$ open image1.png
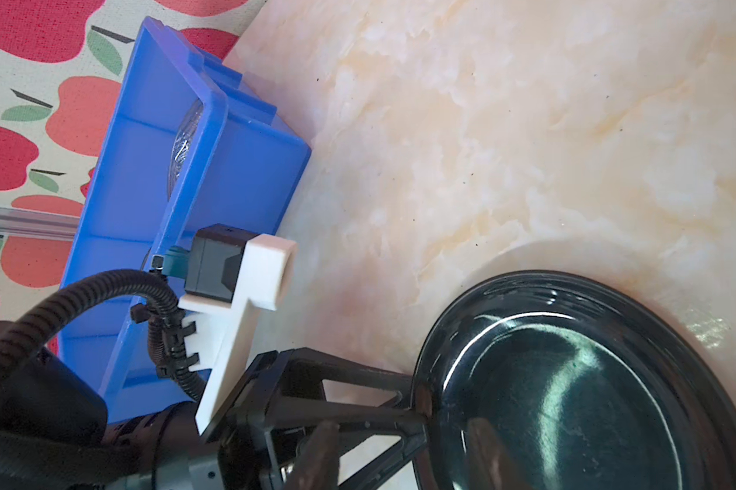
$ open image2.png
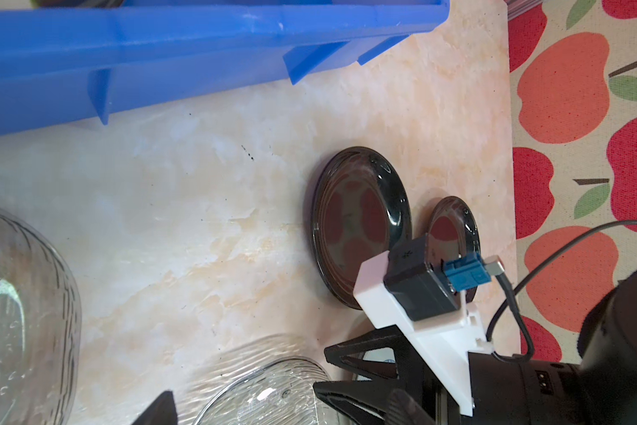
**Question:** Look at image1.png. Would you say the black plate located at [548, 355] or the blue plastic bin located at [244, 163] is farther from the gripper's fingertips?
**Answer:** the blue plastic bin

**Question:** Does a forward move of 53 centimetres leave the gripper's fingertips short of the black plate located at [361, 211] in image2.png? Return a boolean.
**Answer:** false

